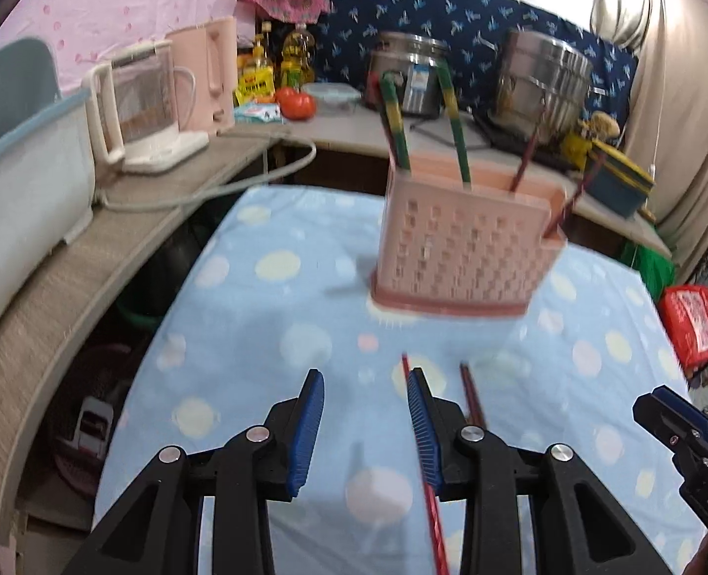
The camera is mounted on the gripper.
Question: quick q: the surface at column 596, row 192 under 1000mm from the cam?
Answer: Yes

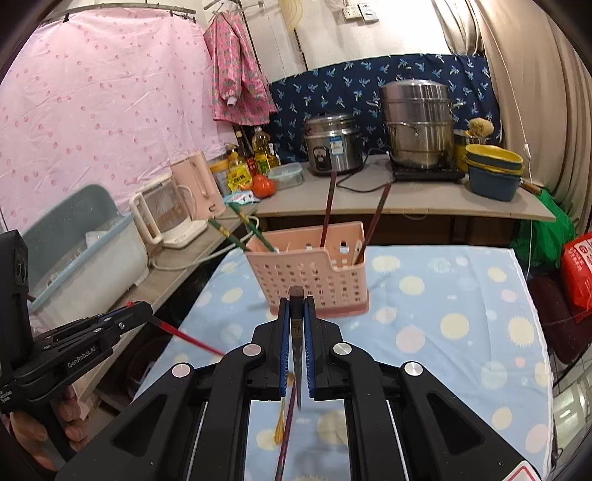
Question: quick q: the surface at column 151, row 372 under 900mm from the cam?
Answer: Yes

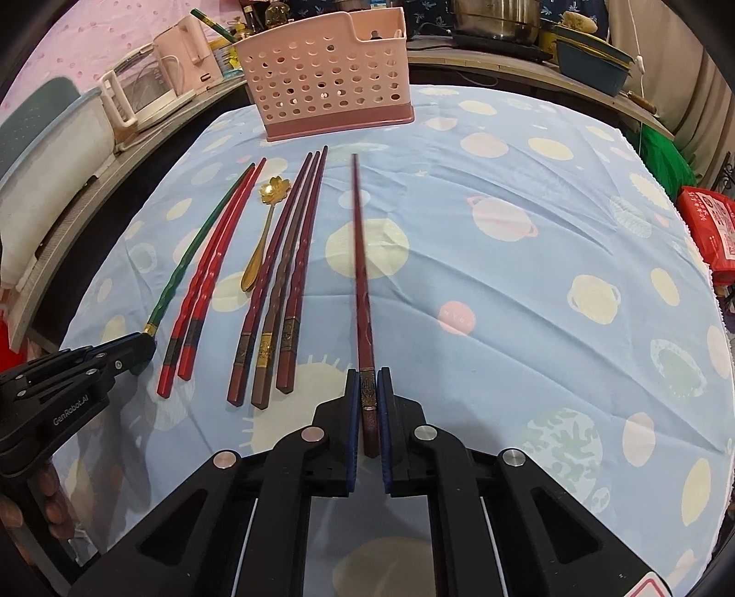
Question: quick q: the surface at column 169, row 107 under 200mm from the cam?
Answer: No

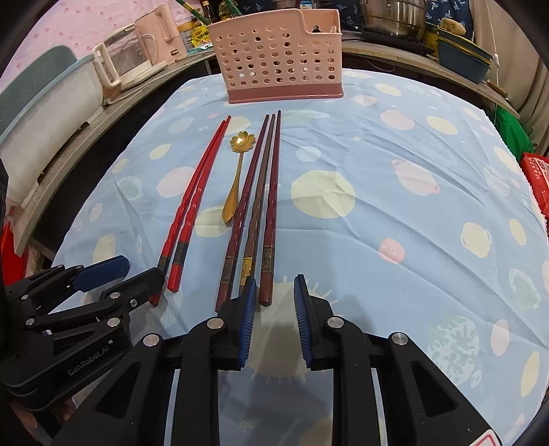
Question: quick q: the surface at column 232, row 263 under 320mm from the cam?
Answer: Yes

